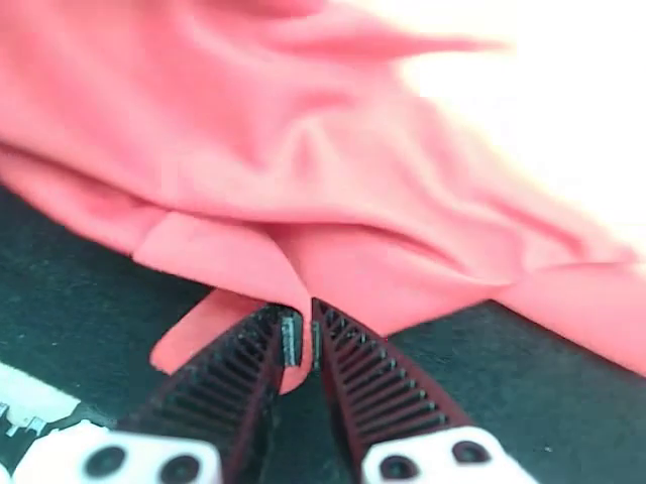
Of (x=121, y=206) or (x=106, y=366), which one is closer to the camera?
(x=121, y=206)

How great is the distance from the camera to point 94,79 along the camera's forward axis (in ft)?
0.435

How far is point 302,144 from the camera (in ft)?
0.455

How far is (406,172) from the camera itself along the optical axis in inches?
5.55

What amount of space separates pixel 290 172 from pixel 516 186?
7.0cm

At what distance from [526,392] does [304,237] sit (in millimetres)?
111

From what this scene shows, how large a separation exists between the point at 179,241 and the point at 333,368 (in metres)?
0.067

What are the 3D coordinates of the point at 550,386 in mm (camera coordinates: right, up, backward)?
(90, -58, -179)

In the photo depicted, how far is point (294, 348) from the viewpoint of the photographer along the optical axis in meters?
0.123

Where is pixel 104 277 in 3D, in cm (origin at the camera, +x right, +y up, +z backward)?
(-7.8, -1.5, -16.7)

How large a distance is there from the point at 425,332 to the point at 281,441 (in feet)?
0.265

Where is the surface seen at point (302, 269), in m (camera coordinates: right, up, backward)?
(-0.005, -0.011, -0.150)

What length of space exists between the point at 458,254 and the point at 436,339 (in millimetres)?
42

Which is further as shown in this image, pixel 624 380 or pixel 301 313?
pixel 624 380

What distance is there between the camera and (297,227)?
0.478ft

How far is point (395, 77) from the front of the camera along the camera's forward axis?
0.454 ft

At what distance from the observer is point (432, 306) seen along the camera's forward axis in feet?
0.497

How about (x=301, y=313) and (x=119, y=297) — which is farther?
(x=119, y=297)

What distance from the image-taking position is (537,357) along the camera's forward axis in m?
0.174

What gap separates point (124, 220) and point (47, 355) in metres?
0.081

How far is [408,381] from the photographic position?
9.6 cm
